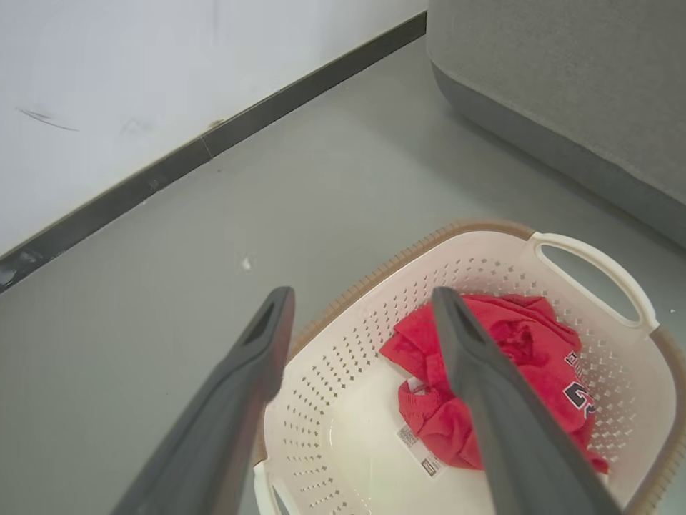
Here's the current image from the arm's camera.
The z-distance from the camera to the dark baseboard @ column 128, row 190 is 57 centimetres.
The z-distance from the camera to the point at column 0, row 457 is 41 centimetres.
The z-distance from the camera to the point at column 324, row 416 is 39 centimetres.
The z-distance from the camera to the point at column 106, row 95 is 47 centimetres.
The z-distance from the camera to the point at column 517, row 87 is 38 centimetres.
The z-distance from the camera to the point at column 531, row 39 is 34 centimetres.
